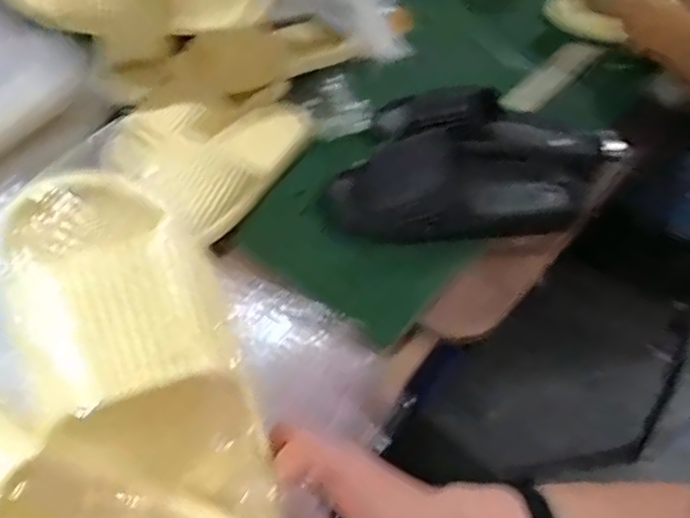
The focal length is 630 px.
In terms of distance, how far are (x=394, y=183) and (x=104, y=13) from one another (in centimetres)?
35.2

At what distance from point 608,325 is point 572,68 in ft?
2.239

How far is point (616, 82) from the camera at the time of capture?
0.979 metres

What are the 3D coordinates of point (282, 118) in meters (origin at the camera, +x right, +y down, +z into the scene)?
(-0.075, -0.169, 0.762)

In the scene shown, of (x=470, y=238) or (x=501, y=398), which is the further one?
(x=501, y=398)

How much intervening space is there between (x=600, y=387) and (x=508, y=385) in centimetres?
20.4

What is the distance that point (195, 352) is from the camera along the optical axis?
0.330m

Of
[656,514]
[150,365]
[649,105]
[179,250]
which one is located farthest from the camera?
[649,105]

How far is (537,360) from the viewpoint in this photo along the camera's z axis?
144.9 centimetres

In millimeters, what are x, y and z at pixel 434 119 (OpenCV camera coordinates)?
(104, -163, 748)

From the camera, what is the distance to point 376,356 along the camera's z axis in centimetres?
57.3

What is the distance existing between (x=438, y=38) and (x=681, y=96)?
369mm

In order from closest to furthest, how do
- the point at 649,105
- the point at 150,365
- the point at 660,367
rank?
the point at 150,365
the point at 649,105
the point at 660,367

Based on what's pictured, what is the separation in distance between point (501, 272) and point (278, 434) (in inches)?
16.12

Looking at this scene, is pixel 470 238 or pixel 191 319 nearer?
pixel 191 319

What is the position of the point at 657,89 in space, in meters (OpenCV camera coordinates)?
(0.465, -0.253, 0.969)

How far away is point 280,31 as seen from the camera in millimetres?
917

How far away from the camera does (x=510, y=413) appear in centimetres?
144.9

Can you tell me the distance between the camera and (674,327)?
56.17 inches

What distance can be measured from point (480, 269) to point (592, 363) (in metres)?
0.845

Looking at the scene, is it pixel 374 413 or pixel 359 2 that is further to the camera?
pixel 359 2

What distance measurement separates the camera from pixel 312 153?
75.5 cm

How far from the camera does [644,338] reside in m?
1.440
